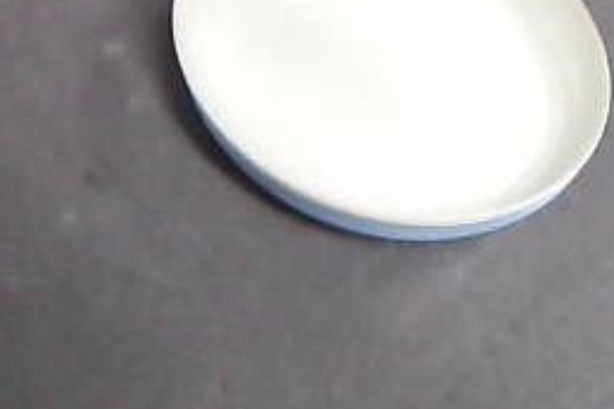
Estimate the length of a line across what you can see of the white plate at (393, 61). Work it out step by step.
True size ≈ 20.0 cm
Edge pixels: (181, 60), (605, 60)
Apparent size = 605 − 181 = 424 px
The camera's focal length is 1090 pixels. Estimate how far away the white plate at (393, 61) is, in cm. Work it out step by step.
Depth = focal length × true size / apparent size = 1090 × 20.0 / 424 = 51.4 cm
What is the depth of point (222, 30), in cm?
49.8
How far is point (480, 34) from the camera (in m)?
0.542
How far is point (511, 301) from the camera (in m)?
0.489
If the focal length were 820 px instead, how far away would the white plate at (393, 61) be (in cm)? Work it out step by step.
Depth = focal length × true size / apparent size = 820 × 20.0 / 424 = 38.7 cm
